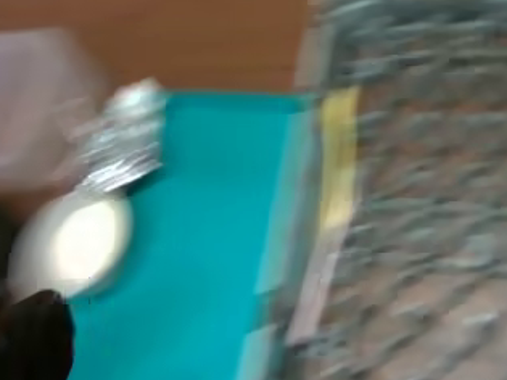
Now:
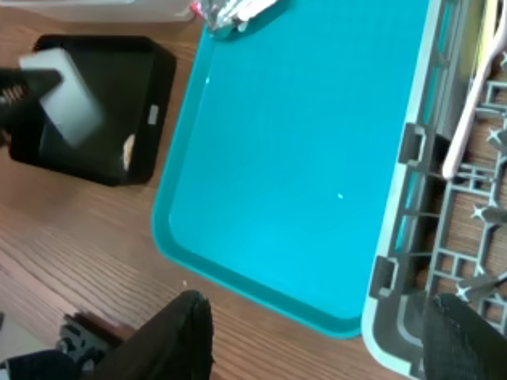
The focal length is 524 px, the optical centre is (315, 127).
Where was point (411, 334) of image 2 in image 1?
out of view
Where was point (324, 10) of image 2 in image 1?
[197, 180]
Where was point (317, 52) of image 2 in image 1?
[189, 219]
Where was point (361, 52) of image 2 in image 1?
[230, 220]
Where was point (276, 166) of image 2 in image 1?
[140, 335]
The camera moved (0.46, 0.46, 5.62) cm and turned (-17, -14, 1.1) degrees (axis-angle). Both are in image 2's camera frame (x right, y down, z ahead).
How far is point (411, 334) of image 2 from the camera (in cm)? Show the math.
Match in image 1: out of view, so can't triangulate
Estimated depth ≈ 38.8 cm
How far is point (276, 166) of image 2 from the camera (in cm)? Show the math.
Match in image 1: (140, 335)
Lens distortion: small
Corrected for the turn = (140, 335) rotated by (17, 14, -1.1) degrees = (284, 165)
Disparity in x = 284 - 276 = 8 px, too small to triangulate
Estimated depth ≈ 54.5 cm
